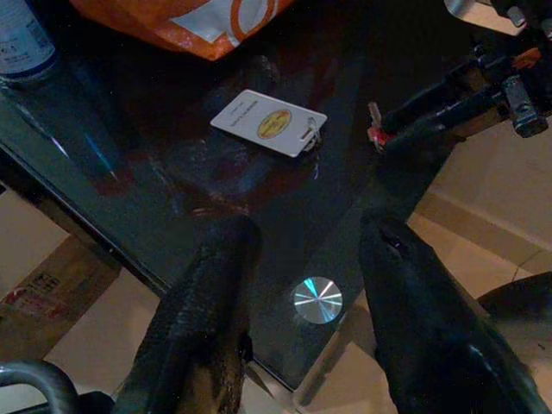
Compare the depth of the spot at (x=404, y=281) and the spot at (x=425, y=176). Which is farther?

the spot at (x=425, y=176)

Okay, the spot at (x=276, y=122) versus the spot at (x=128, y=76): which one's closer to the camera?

The spot at (x=276, y=122), it seems.

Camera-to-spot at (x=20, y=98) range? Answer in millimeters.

Close to 327 mm.

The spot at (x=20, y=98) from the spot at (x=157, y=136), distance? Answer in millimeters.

160 mm

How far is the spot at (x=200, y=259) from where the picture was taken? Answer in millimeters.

Approximately 73 mm.

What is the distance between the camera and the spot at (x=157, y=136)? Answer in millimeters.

It's roughly 289 mm from the lens.

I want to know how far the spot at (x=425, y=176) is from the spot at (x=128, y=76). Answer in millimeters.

It comes to 287 mm.

